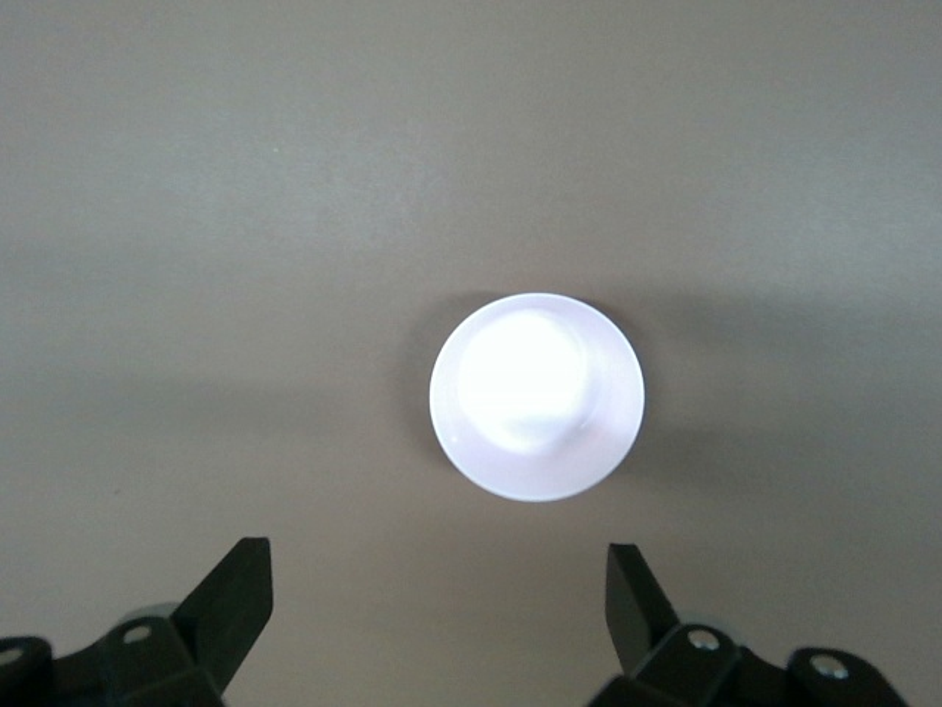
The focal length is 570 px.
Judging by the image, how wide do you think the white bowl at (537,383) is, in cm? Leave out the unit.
12.4

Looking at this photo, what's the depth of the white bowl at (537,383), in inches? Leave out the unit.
14.2

